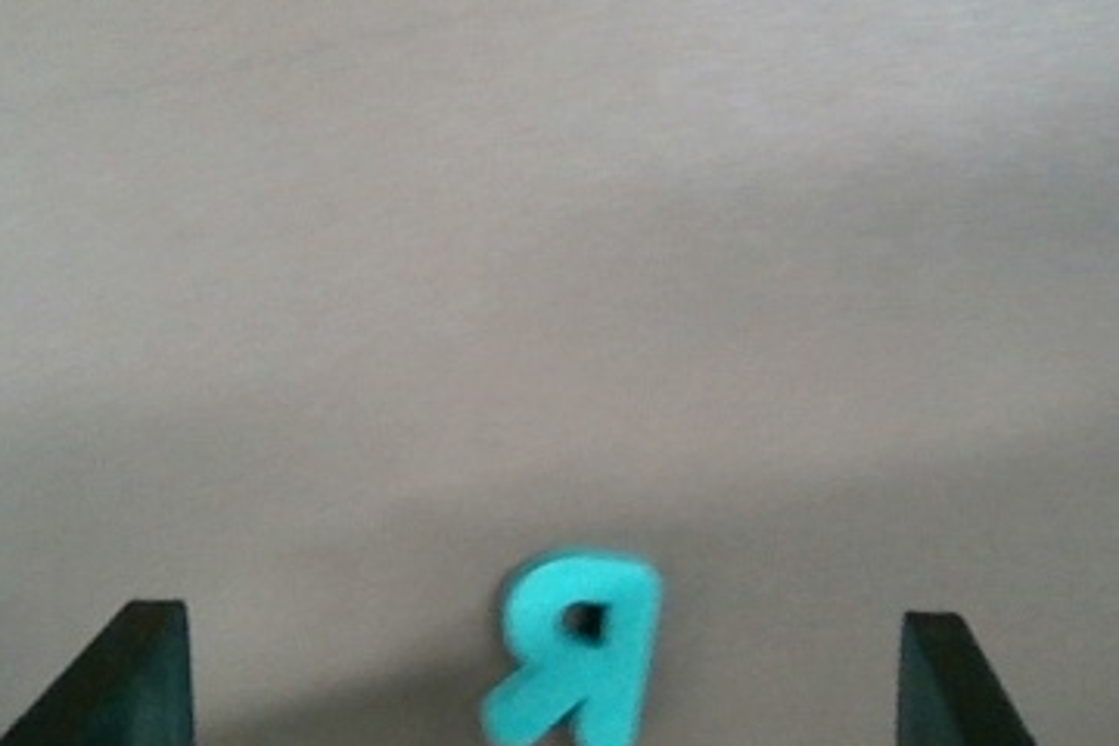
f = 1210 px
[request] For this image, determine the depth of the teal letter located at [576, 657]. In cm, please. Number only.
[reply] 21
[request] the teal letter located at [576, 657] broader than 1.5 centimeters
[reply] Yes
